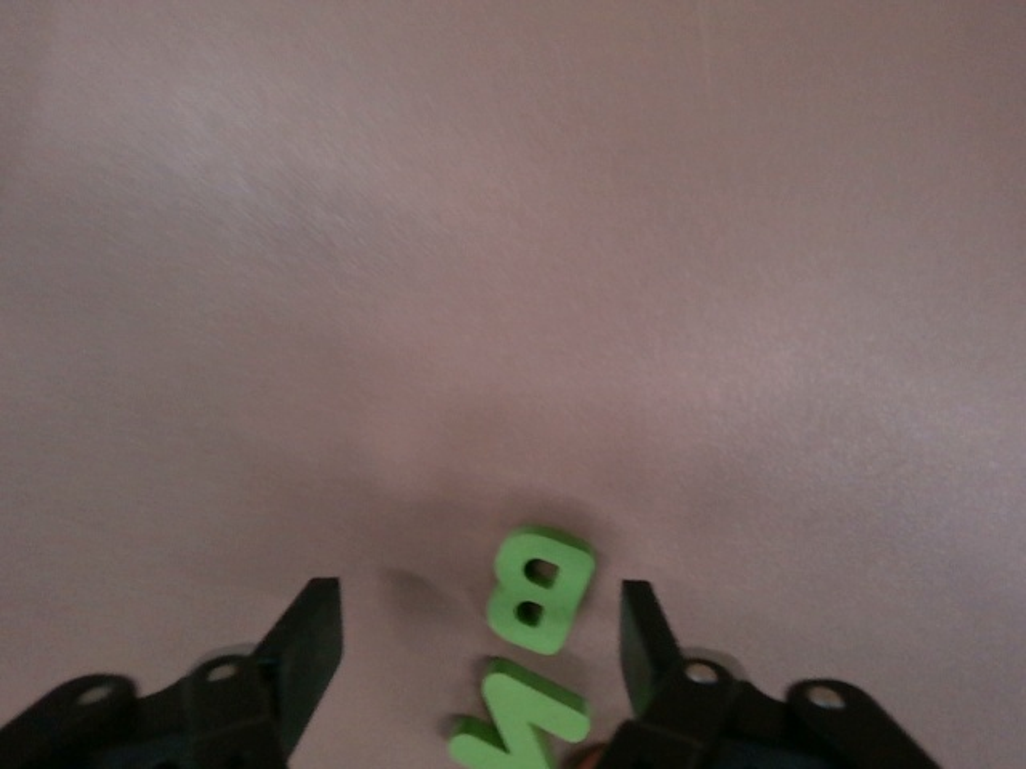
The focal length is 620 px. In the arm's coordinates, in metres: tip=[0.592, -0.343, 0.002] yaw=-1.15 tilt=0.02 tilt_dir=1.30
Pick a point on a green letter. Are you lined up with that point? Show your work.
Green letter: at (533, 607)
Where the gripper would land: (481, 614)
Gap right in the picture ≈ 0.014 m
Gap up in the picture ≈ 0.002 m
Picture right, in the arm's axes = (cos(yaw), sin(yaw)) = (cos(-1.15), sin(-1.15)) = (0.408, -0.913)
Picture up, in the arm's axes = (-sin(yaw), cos(yaw)) = (0.913, 0.408)
Move = gap right · picture right + gap up · picture up = 0.014 · (0.408, -0.913) + 0.002 · (0.913, 0.408) = (0.008, -0.012) m
Target = tip + move = (0.592, -0.343) + (0.008, -0.012) = (0.600, -0.355) m
Length of the move = √(0.008² + (-0.012)²) = 0.014 m
Lined up (within 0.02 m)? 0.014 < 0.02, so yes
